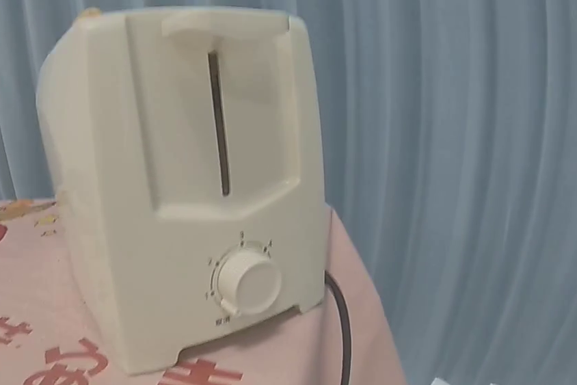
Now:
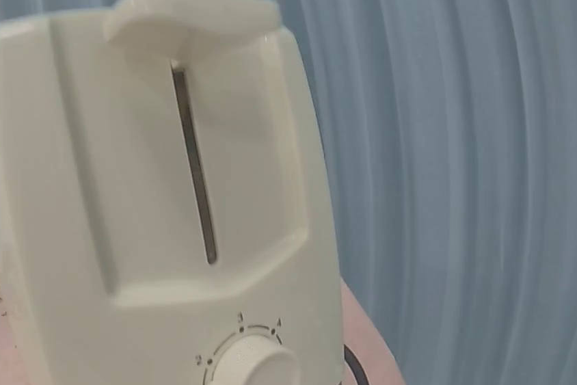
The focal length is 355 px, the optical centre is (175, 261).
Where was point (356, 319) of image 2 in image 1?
[350, 262]
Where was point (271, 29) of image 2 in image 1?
[283, 31]
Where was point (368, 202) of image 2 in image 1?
[383, 160]
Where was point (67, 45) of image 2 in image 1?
[136, 36]
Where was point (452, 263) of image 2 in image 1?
[457, 230]
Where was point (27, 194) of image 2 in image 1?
[114, 138]
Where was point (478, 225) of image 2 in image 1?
[487, 197]
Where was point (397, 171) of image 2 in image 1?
[415, 134]
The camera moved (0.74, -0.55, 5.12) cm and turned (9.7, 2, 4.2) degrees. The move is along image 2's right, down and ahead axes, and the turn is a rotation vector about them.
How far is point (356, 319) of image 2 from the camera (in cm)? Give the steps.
Same point in image 1: (350, 262)
Lens distortion: too large to triangulate
Estimated depth ≈ 30.2 cm
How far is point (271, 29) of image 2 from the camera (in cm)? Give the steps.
Same point in image 1: (283, 31)
Lens distortion: too large to triangulate
Estimated depth ≈ 11.3 cm
